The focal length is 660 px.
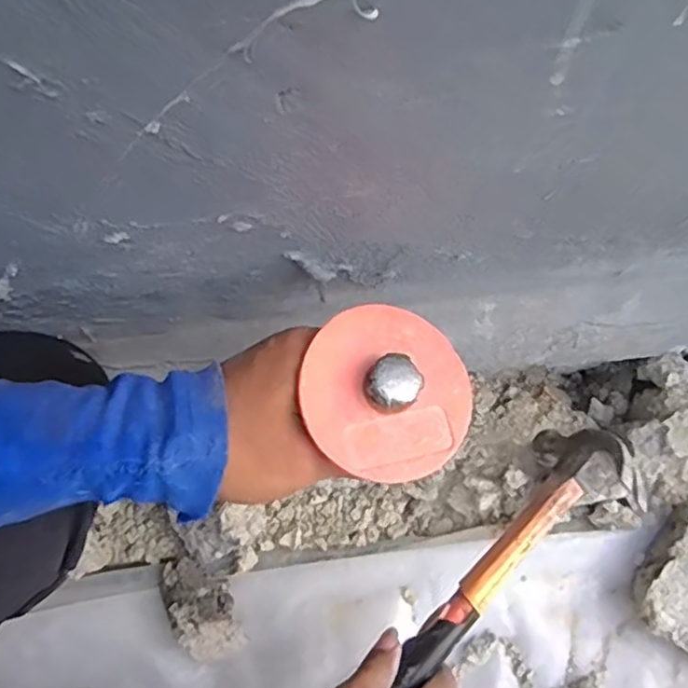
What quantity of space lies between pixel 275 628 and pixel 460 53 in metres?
0.492

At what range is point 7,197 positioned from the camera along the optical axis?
230 mm

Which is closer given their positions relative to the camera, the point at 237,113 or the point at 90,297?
the point at 237,113

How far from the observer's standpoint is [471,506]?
0.594 m

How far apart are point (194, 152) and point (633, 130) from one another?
155mm

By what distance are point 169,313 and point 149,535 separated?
0.939 ft

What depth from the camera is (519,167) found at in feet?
0.811

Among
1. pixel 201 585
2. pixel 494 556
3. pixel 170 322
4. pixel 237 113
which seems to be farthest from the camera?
pixel 201 585

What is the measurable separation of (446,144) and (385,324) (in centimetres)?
9.1

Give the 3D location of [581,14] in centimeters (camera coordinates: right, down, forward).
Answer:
(6.4, -8.9, 17.5)

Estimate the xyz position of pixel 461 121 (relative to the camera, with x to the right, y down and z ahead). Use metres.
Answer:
(0.039, -0.073, 0.214)

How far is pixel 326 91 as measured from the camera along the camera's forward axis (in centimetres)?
19.4

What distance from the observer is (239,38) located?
169 millimetres

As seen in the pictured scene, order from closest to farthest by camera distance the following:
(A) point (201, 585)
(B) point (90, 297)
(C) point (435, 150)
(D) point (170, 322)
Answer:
(C) point (435, 150)
(B) point (90, 297)
(D) point (170, 322)
(A) point (201, 585)

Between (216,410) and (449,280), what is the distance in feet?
0.529

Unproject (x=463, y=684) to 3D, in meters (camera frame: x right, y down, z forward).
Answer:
(0.098, 0.278, 0.544)

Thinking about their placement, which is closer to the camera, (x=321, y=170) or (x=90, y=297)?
(x=321, y=170)

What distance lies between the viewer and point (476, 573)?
1.492 ft

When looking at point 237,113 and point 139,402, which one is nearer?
point 237,113

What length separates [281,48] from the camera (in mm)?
174

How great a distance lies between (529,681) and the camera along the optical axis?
54.4cm

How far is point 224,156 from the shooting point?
219 millimetres

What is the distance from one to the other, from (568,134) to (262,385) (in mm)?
152
